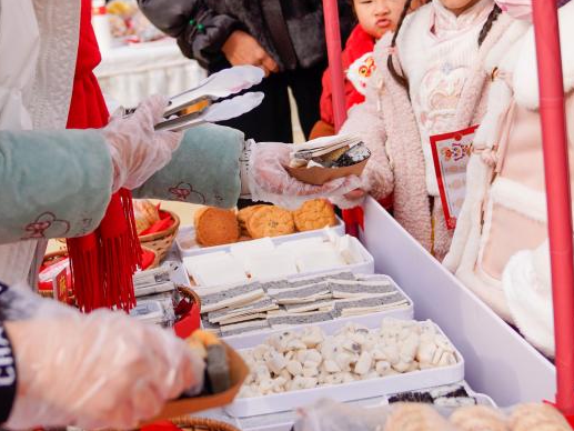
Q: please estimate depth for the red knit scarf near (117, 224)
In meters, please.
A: 1.59 m.
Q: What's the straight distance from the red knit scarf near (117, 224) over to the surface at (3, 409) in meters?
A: 0.65 m.
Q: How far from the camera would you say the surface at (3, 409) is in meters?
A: 0.94 m.
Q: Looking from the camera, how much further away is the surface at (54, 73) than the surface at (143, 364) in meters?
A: 0.56 m.
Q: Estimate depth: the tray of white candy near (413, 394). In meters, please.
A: 1.39 m.
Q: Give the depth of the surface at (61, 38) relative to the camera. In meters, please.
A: 1.53 m.
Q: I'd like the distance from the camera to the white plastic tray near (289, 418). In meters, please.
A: 1.40 m.
